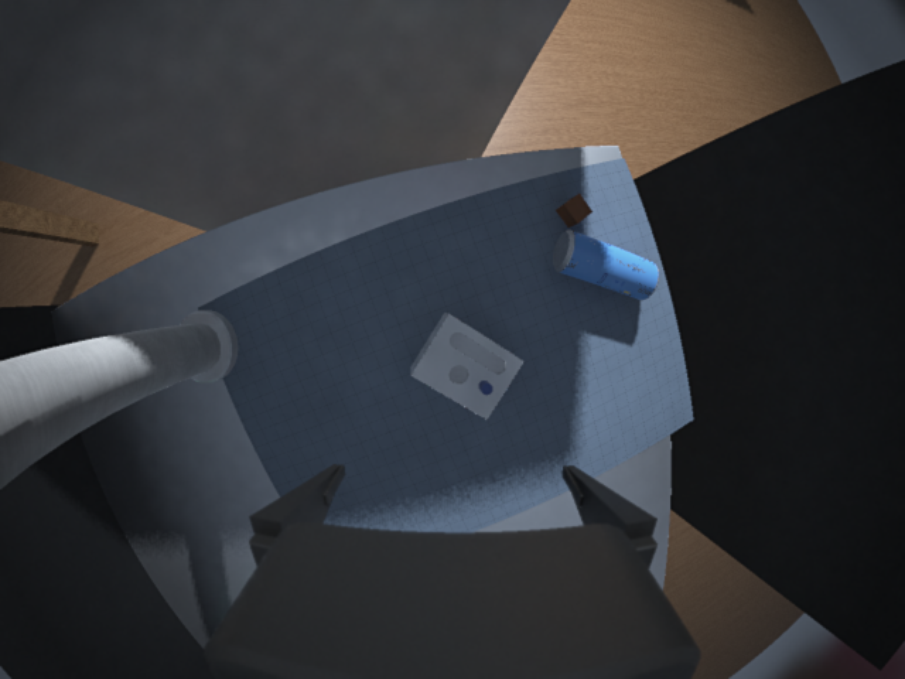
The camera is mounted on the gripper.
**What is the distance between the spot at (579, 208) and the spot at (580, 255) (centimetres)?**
6.8 cm

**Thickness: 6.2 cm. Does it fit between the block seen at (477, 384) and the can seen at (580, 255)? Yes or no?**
Yes

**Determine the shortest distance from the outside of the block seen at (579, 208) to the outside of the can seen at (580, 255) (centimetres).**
1.2 cm

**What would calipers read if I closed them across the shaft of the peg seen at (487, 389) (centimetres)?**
1.3 cm

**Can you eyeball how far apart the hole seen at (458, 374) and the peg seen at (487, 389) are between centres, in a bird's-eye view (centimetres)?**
3.0 cm

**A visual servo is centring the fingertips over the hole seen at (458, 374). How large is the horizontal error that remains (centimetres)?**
3.4 cm

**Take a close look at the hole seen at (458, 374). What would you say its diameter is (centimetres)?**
2.1 cm

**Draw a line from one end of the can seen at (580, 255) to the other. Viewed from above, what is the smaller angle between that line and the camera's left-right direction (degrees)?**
14°

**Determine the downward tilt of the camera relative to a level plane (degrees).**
81°

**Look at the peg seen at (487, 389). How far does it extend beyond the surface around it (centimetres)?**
1.5 cm

